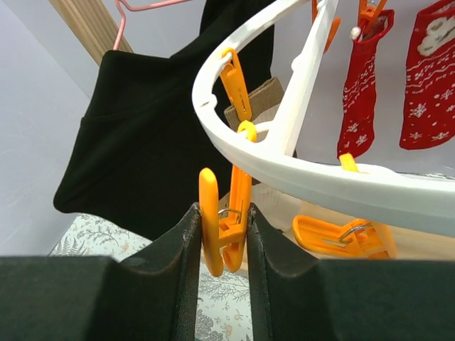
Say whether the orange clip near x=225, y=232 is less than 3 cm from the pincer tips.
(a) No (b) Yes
(b) Yes
